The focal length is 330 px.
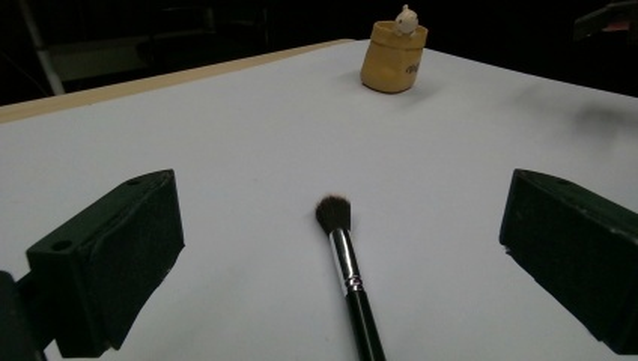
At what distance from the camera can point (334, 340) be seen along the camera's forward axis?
16.3cm

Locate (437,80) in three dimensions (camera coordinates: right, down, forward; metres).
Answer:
(0.186, -0.159, 0.515)

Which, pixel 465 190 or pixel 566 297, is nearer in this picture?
pixel 566 297

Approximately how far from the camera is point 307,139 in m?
0.329

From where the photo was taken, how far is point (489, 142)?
35.4 centimetres

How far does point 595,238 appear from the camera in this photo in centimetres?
6.6

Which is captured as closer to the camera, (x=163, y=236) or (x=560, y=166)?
(x=163, y=236)

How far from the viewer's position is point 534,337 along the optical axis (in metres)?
0.173

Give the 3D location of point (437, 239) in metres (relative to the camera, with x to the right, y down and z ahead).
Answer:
(0.082, 0.041, 0.228)

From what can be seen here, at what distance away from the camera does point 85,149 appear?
0.283m

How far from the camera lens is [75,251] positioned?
0.184ft

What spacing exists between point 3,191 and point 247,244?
0.183m

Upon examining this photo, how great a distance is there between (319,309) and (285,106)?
10.61 inches

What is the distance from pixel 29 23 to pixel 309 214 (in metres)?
1.575

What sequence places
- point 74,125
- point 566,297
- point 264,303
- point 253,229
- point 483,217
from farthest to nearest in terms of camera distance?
point 74,125
point 483,217
point 253,229
point 264,303
point 566,297

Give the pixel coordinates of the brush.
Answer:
(346, 271)

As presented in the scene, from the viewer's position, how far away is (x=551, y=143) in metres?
0.363

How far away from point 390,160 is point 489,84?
32.0cm
